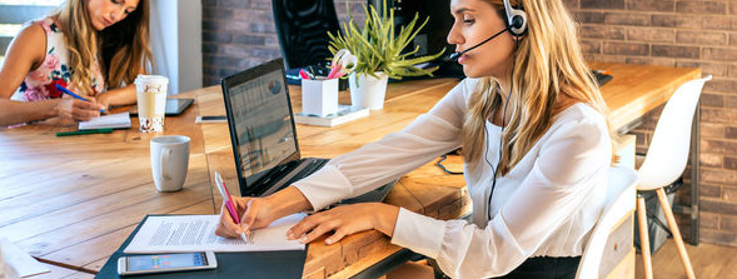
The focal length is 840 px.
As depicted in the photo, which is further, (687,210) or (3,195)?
(687,210)

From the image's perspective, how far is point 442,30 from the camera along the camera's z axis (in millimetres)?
3194

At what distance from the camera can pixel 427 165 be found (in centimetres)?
201

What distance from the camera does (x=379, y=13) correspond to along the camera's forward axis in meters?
3.15

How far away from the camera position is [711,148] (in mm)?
3789

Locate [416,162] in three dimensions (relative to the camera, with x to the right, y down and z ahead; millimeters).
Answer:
(104, 49, 1835)

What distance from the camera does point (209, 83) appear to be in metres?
4.95

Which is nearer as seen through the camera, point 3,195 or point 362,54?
point 3,195

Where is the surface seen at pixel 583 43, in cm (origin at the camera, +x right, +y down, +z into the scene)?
(101, -45, 397)

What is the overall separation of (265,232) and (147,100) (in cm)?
93

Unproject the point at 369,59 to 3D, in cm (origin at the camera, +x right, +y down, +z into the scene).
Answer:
(0, -25, 262)

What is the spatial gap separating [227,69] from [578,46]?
134 inches

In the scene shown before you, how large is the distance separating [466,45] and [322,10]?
6.63 feet

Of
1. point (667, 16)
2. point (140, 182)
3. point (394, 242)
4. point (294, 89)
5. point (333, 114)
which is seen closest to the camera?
point (394, 242)

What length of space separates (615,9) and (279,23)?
5.03ft

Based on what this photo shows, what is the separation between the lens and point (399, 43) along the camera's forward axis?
8.60 feet

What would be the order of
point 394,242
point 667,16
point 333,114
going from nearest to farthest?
point 394,242
point 333,114
point 667,16

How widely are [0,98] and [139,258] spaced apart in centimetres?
147

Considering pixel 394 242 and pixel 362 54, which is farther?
pixel 362 54

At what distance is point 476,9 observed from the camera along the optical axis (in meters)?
1.67

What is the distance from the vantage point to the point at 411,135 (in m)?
1.84

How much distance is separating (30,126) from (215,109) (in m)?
0.55

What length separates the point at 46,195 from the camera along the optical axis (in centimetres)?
170
